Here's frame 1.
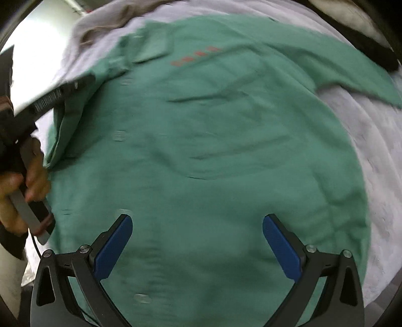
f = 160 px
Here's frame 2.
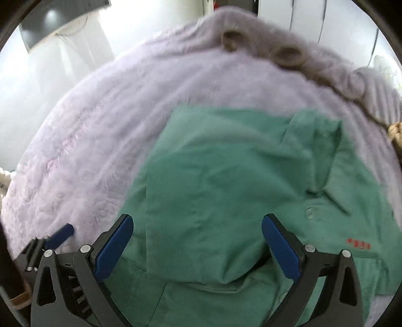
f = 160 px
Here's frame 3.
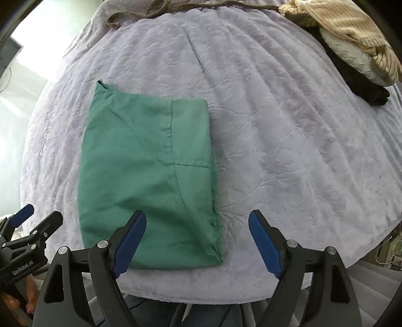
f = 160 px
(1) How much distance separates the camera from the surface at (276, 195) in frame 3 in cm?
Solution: 21.3
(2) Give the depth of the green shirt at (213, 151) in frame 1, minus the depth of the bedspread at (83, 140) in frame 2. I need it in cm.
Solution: -7.0
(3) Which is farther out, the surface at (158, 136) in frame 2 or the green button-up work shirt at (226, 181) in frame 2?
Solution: surface at (158, 136) in frame 2
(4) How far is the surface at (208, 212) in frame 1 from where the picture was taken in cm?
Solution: 13.6
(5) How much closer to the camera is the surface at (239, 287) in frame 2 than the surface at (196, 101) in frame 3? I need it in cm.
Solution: 10.9
